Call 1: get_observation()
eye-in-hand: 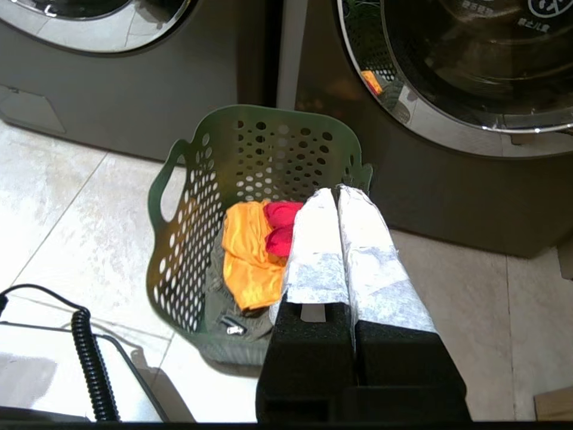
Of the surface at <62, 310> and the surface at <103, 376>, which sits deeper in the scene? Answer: surface at <62, 310>
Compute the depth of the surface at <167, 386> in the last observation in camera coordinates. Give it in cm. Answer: 67.5
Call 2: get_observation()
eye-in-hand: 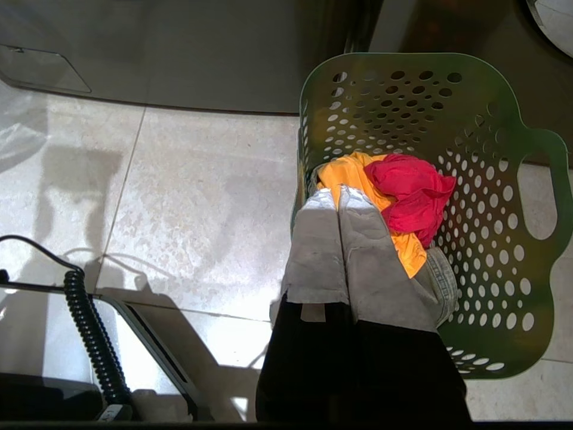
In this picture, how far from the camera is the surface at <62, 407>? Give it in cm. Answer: 43.5
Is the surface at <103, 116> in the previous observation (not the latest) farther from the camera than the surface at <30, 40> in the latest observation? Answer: yes
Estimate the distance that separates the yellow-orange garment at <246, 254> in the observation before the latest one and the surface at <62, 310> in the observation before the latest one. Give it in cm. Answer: 36.3
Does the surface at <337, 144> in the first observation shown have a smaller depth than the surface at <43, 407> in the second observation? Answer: no
